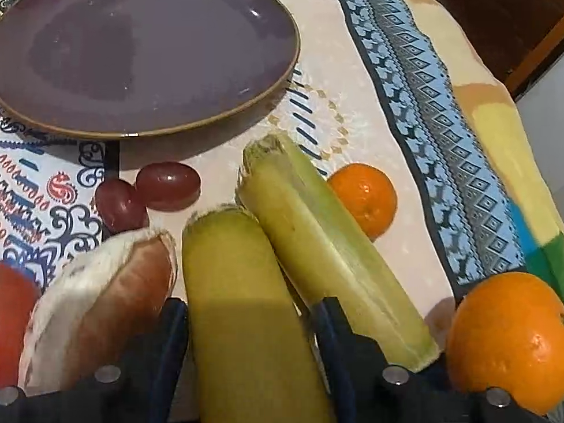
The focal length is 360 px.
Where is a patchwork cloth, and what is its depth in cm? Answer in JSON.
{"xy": [371, 93], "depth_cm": 22.0}
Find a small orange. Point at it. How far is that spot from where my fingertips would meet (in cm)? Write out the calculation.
Where the fingertips would meet: at (254, 309), depth ≈ 13.1 cm
Small orange: at (365, 190), depth ≈ 15.3 cm
Ahead = object depth - fingertip depth = 15.3 - 13.1 = 2.2 cm
Right of the fingertips ≈ 4.9 cm
Down from the fingertips ≈ -4.7 cm
Straight-line distance = √(ahead² + right² + down²) = √(2.2² + 4.9² + (-4.7)²) = 7.1 cm
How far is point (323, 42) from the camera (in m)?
0.23
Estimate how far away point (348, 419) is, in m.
0.07
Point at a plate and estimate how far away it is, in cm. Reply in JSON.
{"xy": [137, 46], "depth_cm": 18.5}
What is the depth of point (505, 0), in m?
1.23
